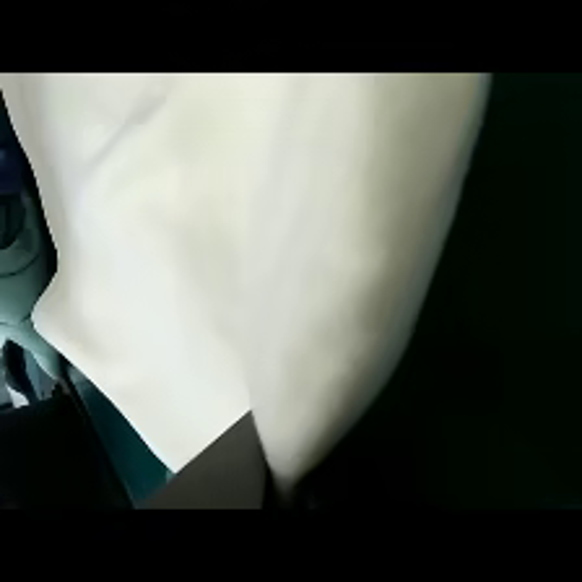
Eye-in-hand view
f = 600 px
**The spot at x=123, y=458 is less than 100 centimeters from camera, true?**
Yes.

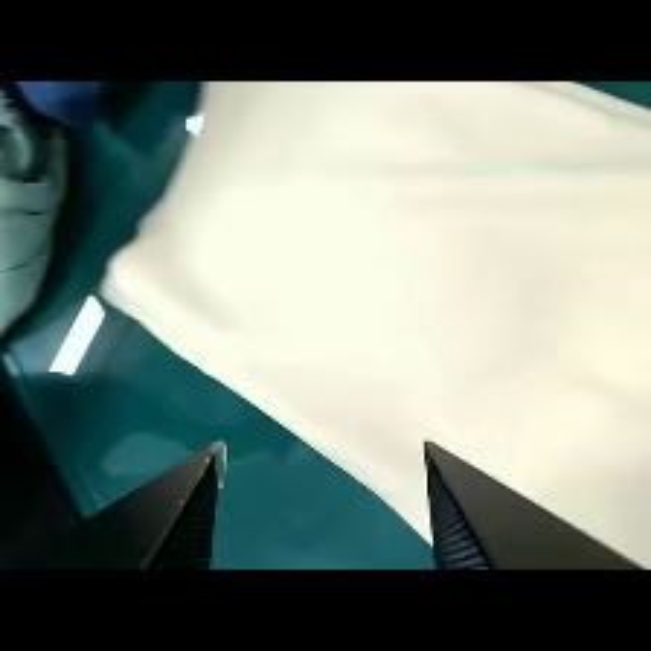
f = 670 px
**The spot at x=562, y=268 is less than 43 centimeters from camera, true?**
Yes.

